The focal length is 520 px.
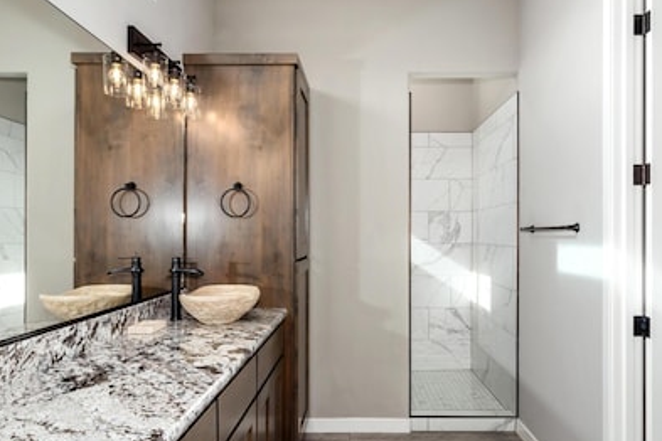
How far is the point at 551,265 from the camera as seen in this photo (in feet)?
8.99

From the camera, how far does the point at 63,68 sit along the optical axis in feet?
5.82

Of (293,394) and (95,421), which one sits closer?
(95,421)

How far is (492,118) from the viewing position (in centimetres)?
414

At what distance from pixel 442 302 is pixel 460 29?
101 inches

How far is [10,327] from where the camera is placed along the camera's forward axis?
154cm

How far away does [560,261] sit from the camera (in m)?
2.62

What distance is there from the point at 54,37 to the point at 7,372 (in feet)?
3.40

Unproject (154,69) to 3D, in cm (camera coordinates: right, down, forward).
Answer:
(-78, -67, 240)

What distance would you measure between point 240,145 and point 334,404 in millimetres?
1737

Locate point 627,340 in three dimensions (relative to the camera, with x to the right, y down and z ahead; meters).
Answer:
(1.20, 0.49, 2.04)

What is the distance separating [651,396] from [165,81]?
8.23 feet

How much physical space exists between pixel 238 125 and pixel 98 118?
953 millimetres

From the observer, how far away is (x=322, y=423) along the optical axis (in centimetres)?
333

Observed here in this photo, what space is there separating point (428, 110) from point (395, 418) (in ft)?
9.64

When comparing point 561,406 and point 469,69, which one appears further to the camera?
point 469,69

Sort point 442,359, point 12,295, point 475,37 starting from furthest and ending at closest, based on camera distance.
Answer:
1. point 442,359
2. point 475,37
3. point 12,295

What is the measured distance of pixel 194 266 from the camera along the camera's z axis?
2.86 metres

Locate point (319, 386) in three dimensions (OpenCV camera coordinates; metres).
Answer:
(-0.07, 1.07, 3.35)

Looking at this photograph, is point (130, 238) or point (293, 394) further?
point (293, 394)

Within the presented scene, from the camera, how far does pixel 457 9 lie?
3.37 meters

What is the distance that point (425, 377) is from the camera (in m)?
4.58

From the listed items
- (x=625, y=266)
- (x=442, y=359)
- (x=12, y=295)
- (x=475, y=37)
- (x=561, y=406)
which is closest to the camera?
(x=12, y=295)
